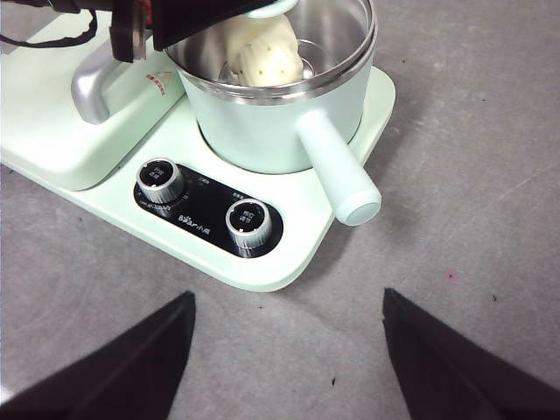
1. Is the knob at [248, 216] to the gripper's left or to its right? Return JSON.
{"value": "left"}
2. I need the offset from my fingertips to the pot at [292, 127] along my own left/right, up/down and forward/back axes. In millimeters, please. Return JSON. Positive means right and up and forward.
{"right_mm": 4, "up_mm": 24, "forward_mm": 184}
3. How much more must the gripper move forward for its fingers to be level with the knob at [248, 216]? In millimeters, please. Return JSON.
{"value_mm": 167}
